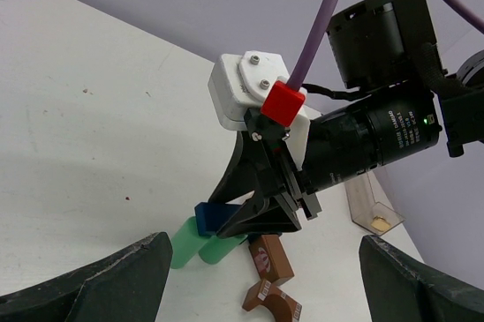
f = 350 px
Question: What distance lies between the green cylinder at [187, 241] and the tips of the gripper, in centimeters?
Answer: 20.0 centimeters

